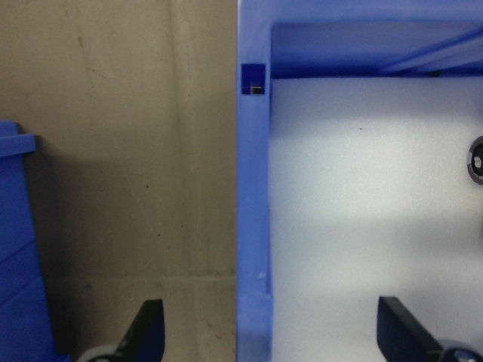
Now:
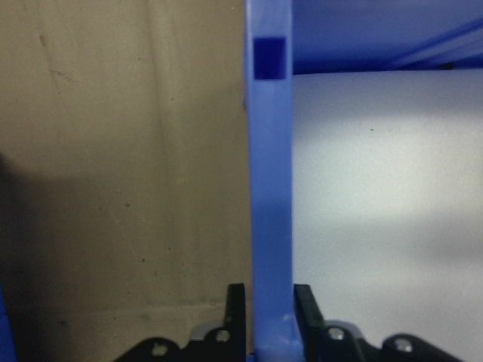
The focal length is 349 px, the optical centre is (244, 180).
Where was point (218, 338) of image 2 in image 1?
on the gripper
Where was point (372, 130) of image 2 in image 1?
[362, 129]
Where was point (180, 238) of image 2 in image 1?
[191, 217]
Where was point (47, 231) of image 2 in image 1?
[78, 205]
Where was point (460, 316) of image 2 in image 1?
[436, 298]
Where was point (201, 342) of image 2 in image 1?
on the gripper
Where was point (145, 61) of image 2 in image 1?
[166, 62]
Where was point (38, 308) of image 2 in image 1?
[67, 272]
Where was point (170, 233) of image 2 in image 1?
[182, 212]
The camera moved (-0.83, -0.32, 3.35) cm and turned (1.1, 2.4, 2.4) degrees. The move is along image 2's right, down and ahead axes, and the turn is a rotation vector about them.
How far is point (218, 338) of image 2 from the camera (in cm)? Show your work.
Match in image 1: it moves with the camera, so can't triangulate
Depth ≈ 11.1 cm
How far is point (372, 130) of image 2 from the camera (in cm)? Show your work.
Match in image 1: (362, 129)
Lens distortion: small
Corrected for the turn = (362, 129) rotated by (-1.1, -2.4, -2.4) degrees = (344, 132)
Parallax in x = 344 - 372 = -28 px
Pixels from centre = 344 - 244 = 100 px
Depth = (focal length × move right - pixels from centre × move ahead) / parallax = (349 × (-0.83) - 100 × 3.35) / (-28) = (-289.67 - 335) / (-28) = -624.67 / (-28) = 22.3 cm
